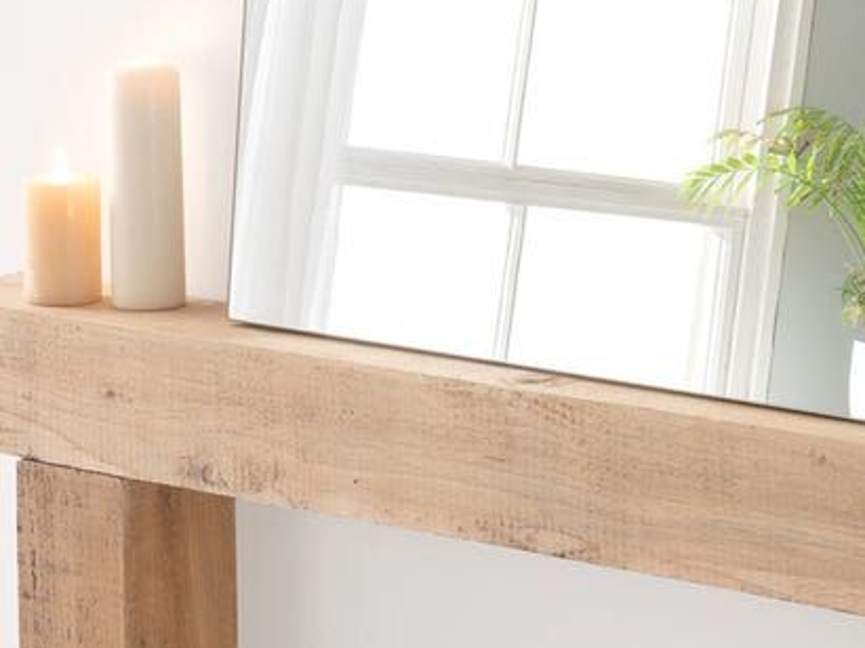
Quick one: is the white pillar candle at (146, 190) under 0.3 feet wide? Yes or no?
yes
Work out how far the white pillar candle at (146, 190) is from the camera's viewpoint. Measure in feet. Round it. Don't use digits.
eight feet
